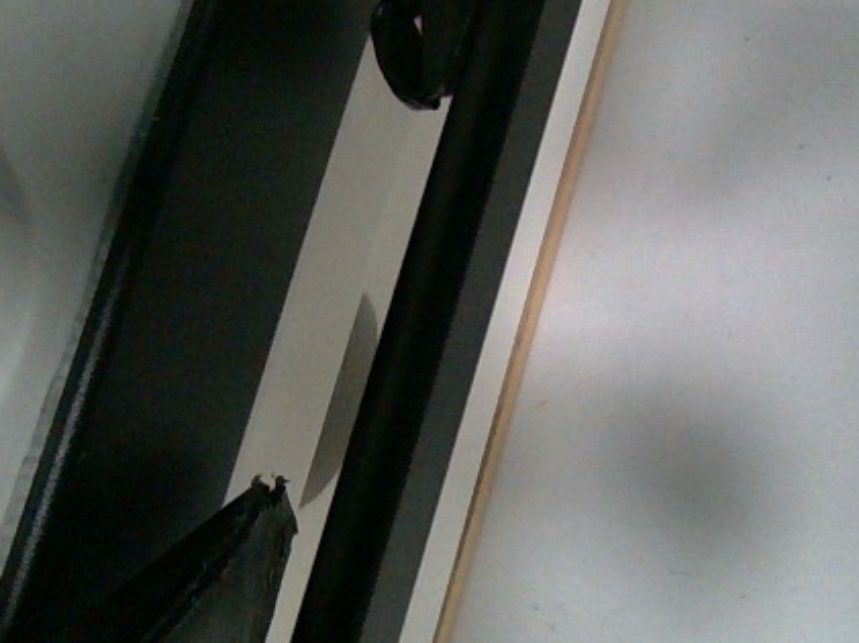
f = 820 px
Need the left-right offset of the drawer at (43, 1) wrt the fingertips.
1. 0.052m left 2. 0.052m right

1

